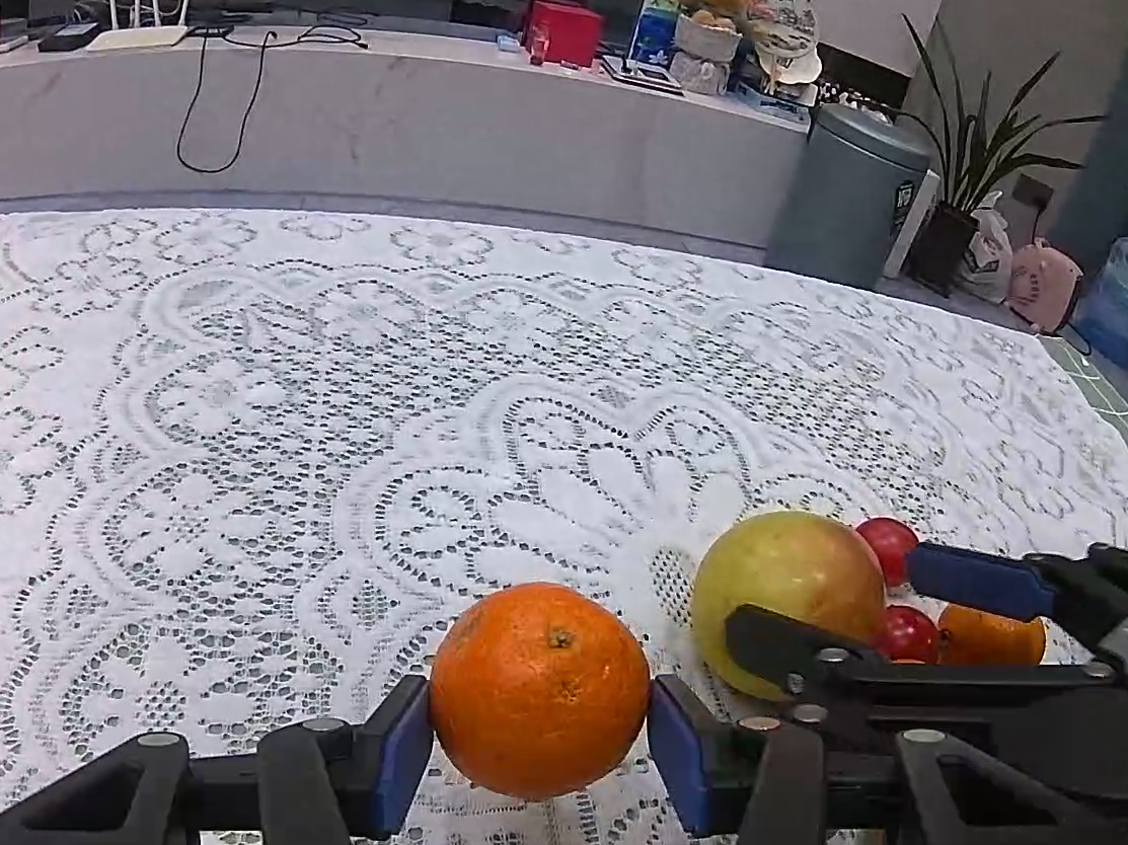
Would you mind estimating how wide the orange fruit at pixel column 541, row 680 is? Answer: I'd put it at 1.7 in.
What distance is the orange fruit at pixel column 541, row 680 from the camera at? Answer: The depth is 5.4 in.
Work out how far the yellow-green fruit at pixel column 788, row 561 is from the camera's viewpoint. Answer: The camera is 8.6 in from the yellow-green fruit at pixel column 788, row 561.
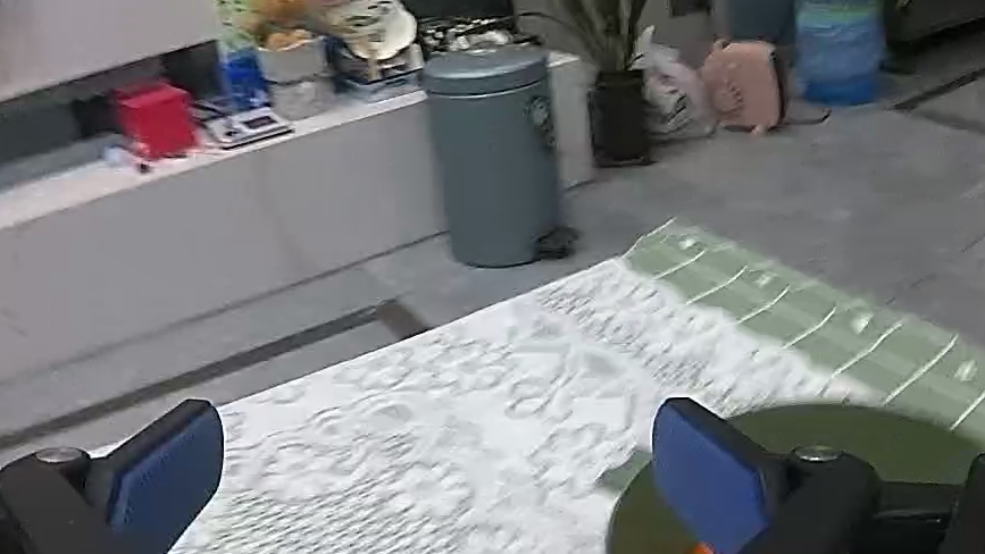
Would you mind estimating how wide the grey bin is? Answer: I'd put it at 9.2 in.
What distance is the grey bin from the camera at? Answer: The depth is 62.3 in.
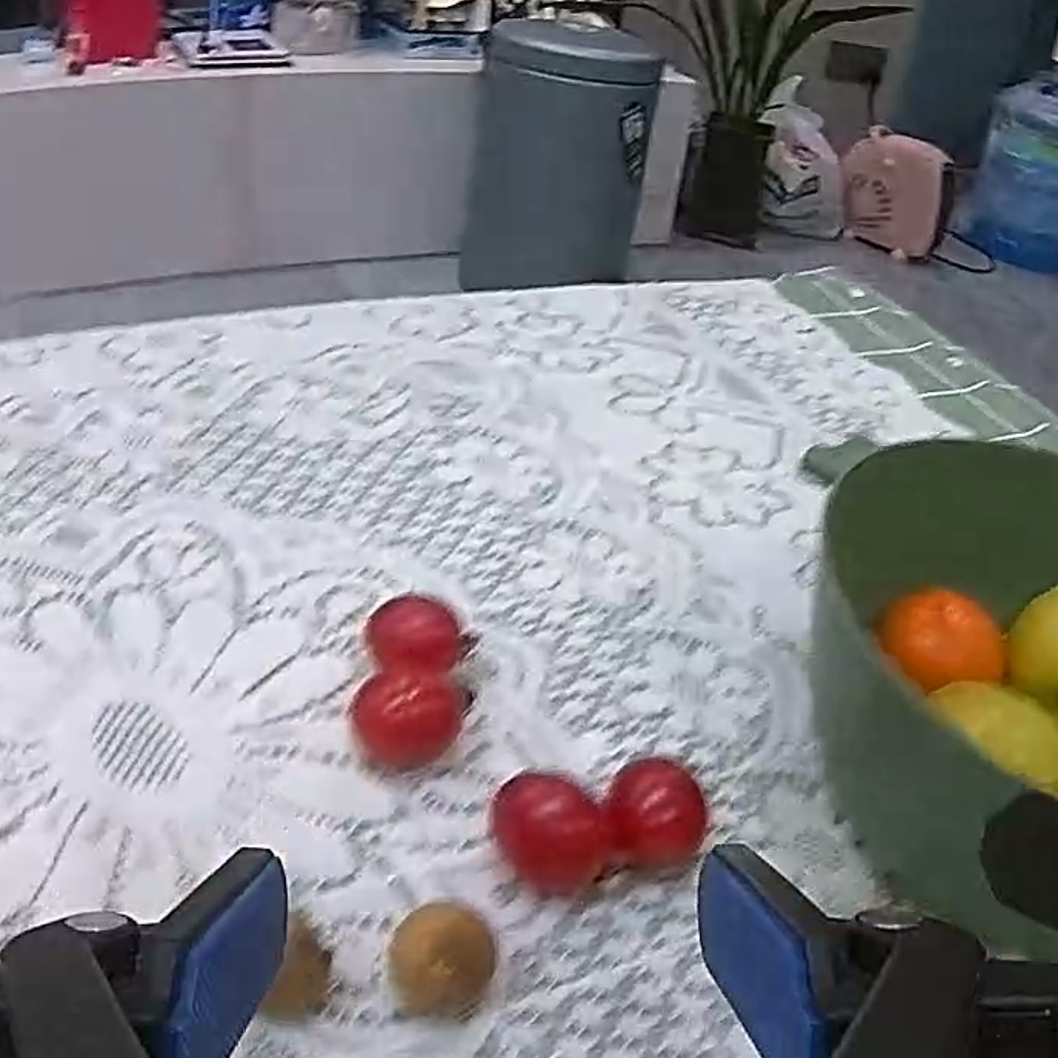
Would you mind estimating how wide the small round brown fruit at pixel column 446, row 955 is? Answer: I'd put it at 1.0 in.
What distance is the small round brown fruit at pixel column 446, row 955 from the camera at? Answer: The depth is 10.3 in.
